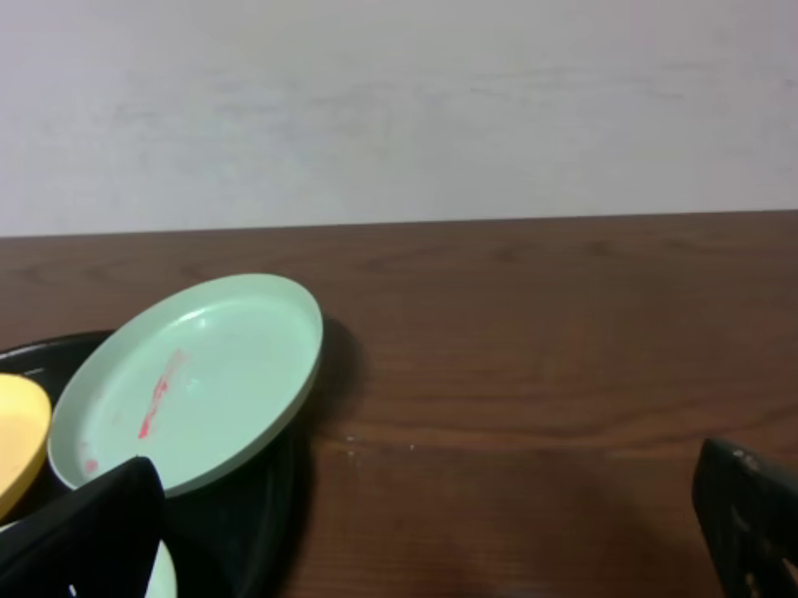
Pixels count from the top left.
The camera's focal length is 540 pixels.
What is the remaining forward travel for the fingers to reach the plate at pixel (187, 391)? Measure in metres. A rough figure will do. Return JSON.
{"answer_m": 0.23}
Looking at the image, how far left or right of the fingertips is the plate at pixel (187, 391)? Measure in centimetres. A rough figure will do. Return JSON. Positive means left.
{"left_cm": 15}
